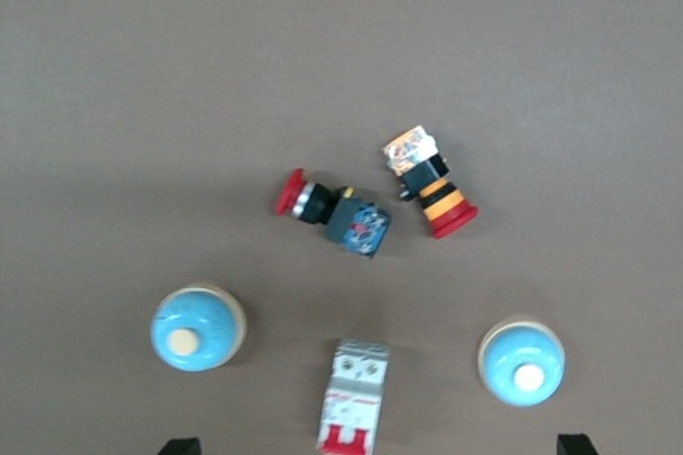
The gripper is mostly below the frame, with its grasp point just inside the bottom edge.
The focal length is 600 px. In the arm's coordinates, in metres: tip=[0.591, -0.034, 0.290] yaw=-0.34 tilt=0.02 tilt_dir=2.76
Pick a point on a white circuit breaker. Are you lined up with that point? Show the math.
White circuit breaker: at (355, 391)
Going straight down, the gripper lands at: (408, 261)
Gap right in the picture ≈ -0.036 m
Gap up in the picture ≈ -0.078 m
Picture right, in the arm's axes = (cos(yaw), sin(yaw)) = (cos(-0.34), sin(-0.34)) = (0.943, -0.333)
Picture up, in the arm's axes = (-sin(yaw), cos(yaw)) = (0.333, 0.943)
Move = gap right · picture right + gap up · picture up = -0.036 · (0.943, -0.333) + (-0.078) · (0.333, 0.943) = (-0.060, -0.062) m
Goal = tip + move = (0.591, -0.034) + (-0.060, -0.062) = (0.531, -0.096) m
Distance to move = √((-0.060)² + (-0.062)²) = 0.086 m
Lined up (within 0.02 m)? 0.086 ≥ 0.02, so no
